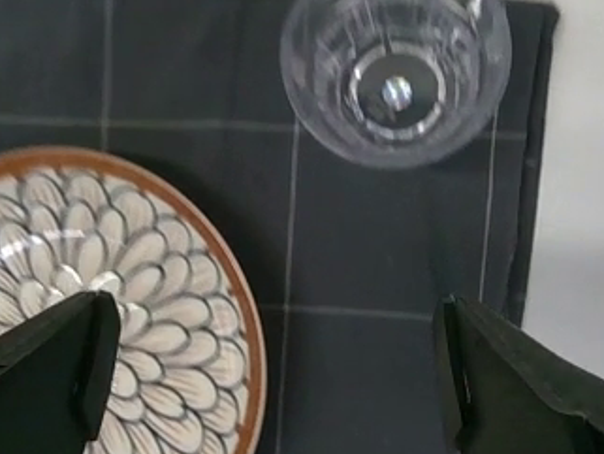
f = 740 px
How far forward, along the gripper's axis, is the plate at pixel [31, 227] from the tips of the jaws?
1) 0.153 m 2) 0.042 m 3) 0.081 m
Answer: 1)
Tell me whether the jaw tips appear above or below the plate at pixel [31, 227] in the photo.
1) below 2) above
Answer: 1)
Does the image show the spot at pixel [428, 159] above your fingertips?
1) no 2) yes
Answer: 2)
